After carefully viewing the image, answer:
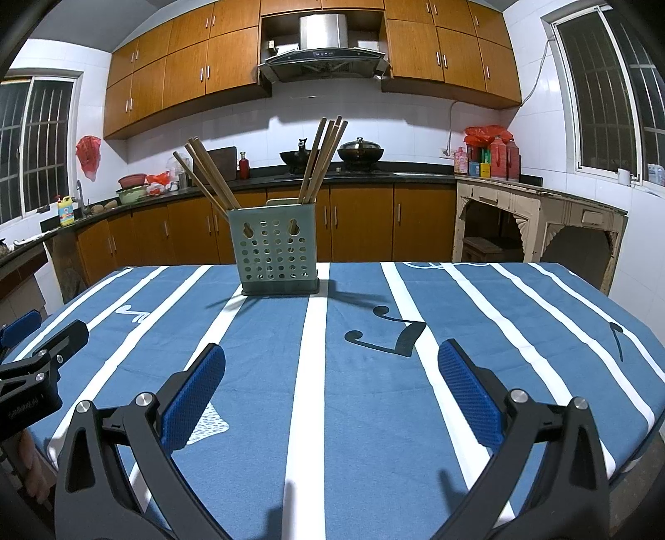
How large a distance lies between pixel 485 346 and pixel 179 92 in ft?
7.384

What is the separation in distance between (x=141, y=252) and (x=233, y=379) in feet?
6.510

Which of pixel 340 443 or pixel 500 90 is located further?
pixel 500 90

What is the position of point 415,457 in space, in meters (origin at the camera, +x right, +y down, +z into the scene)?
(0.064, 0.143, 0.149)

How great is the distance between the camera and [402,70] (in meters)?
1.298

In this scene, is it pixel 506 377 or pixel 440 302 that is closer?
pixel 506 377

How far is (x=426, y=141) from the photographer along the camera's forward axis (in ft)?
5.920

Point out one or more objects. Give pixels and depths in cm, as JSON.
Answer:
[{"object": "blue tablecloth", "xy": [374, 374], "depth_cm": 24.2}, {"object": "worn cream cabinet", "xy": [540, 224], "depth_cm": 67.7}, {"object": "pale green perforated utensil holder", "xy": [277, 251], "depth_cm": 38.2}]

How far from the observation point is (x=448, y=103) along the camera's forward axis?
65.44 inches

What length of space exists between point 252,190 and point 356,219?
0.661 metres

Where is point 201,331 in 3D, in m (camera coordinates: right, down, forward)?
(-0.178, 0.084, 0.310)

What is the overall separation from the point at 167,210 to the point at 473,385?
1.909 m

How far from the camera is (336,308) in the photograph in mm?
367

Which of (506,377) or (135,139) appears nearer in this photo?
(506,377)

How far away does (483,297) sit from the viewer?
1.222 ft

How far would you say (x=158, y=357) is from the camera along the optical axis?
0.253 meters

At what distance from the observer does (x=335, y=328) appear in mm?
320

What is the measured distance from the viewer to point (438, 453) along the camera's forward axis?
0.149m
